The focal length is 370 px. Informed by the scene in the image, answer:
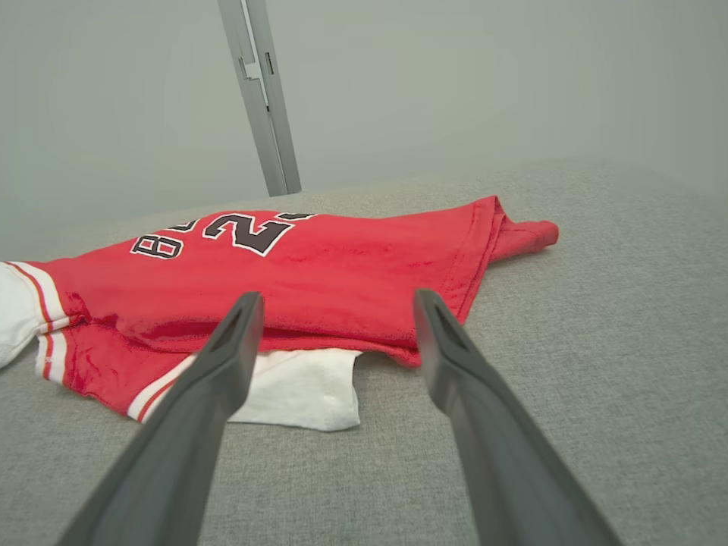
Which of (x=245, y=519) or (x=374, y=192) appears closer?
(x=245, y=519)

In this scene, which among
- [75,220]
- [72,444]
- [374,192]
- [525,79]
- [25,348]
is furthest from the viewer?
[75,220]

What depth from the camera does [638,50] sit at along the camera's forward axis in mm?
679

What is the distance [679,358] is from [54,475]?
350mm

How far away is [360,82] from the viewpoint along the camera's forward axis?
678 mm

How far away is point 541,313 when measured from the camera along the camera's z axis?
0.252 meters

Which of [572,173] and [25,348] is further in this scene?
[572,173]

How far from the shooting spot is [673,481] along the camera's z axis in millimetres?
172

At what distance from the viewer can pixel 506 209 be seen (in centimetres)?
36.4

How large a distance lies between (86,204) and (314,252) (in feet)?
2.448

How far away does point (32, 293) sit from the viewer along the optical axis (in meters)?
0.268

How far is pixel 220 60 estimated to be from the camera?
2.052 feet

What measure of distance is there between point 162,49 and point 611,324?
0.748 meters

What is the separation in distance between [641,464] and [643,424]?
22 millimetres

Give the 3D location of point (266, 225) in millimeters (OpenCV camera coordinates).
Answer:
(-81, -39, 302)

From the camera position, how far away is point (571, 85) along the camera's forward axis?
0.706m

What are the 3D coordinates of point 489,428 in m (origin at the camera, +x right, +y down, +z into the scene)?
(0.023, 0.029, 0.071)

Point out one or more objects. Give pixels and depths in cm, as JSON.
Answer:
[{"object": "garment", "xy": [309, 281], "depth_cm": 25.2}]
